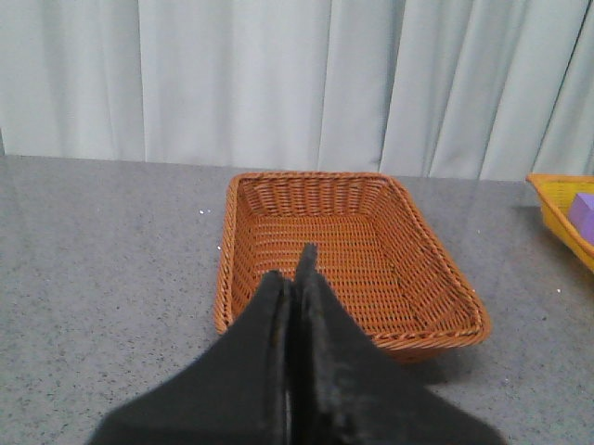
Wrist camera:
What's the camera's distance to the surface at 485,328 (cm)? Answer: 39.6
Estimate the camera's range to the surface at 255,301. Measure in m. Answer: 0.103
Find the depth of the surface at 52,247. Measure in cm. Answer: 57.9
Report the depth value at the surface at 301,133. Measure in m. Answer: 0.814
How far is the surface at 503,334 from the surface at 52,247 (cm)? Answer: 54.2
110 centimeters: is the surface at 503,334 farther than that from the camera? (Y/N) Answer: N.
